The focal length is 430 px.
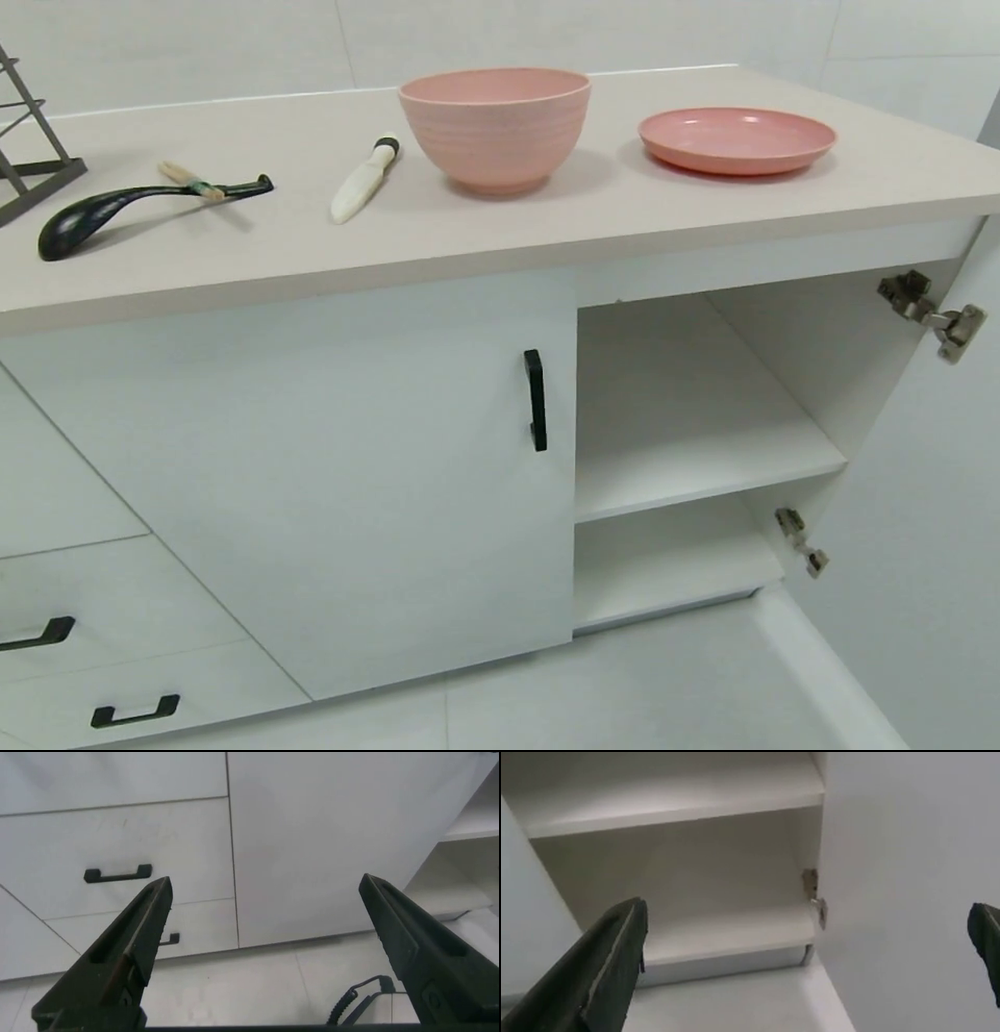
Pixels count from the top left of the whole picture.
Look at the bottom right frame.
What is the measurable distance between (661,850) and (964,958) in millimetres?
644

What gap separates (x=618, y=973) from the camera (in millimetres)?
102

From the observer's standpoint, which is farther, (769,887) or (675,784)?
(769,887)

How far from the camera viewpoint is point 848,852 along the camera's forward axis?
0.500 m

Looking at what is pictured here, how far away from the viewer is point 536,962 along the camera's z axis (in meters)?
0.745

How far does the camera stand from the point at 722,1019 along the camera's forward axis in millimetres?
739

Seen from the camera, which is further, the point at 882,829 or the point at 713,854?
the point at 713,854

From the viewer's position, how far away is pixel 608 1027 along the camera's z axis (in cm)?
9.3

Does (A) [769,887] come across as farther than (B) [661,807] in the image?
Yes

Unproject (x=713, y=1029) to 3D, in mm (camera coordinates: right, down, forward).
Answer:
(-63, 238, 728)

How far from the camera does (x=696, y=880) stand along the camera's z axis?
799mm

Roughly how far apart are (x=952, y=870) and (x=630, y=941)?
273mm

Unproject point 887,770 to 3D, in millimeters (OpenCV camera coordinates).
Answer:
(119, -105, 373)

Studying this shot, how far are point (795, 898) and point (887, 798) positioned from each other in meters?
0.385

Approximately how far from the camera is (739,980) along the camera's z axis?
0.783 meters

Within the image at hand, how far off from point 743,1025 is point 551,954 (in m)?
0.343

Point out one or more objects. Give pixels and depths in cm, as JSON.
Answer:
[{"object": "open cabinet shelves", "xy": [677, 808], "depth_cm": 52.6}]

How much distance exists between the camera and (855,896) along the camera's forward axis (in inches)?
19.66
